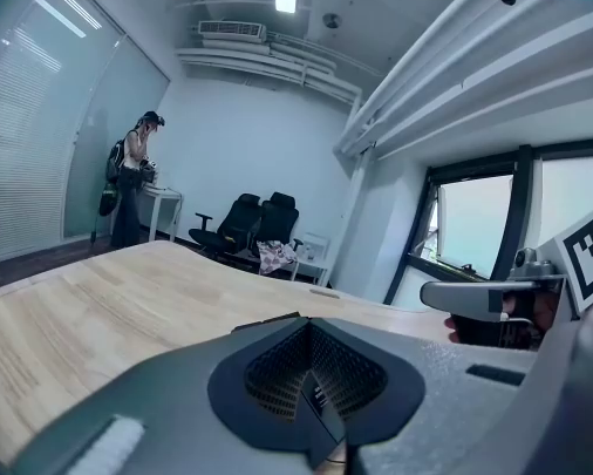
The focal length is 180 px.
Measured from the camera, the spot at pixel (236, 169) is 234 centimeters away.
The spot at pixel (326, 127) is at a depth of 231 centimeters.
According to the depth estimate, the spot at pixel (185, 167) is 227 centimeters from the camera.
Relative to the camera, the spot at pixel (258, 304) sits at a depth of 45 centimeters.
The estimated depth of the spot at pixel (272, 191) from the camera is 243 centimeters.
